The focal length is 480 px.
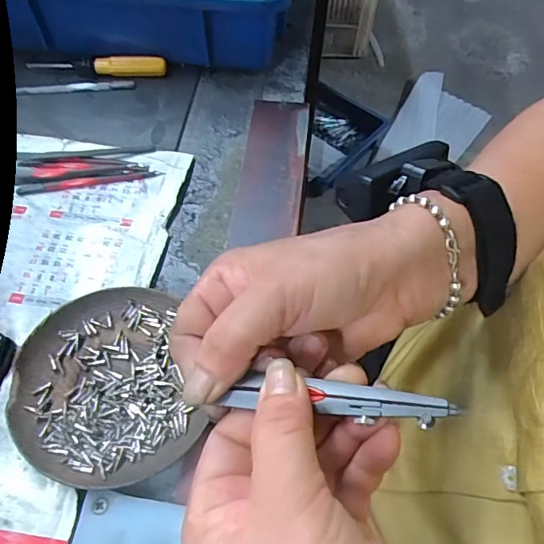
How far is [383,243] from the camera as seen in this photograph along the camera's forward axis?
211mm

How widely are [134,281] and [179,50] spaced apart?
9.19 inches

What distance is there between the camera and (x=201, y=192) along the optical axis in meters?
0.37

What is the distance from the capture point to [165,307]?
12.05 inches

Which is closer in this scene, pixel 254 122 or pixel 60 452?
pixel 60 452

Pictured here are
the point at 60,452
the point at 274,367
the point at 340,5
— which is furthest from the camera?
the point at 340,5

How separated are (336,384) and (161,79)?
1.180 feet

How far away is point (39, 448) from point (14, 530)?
0.04m

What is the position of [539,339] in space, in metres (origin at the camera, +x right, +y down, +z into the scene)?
(0.123, 0.031, 0.222)

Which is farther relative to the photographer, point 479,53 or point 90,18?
point 479,53

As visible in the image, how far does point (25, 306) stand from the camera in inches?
12.63

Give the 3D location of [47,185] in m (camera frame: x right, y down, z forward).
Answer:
(-0.173, -0.067, 0.374)

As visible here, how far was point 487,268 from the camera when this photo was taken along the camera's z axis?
23.5 cm

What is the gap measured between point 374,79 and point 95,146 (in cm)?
127.5

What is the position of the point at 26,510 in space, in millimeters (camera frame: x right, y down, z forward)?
(-129, 125, 254)

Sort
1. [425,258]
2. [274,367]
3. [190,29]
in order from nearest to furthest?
1. [274,367]
2. [425,258]
3. [190,29]

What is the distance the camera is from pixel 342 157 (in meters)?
1.21

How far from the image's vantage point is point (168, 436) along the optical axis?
10.49 inches

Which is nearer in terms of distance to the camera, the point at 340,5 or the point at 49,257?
the point at 49,257

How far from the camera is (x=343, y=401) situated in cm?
18.6

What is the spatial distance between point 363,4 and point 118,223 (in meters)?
1.38

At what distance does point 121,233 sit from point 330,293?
20.5 cm

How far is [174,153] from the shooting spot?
0.39 m
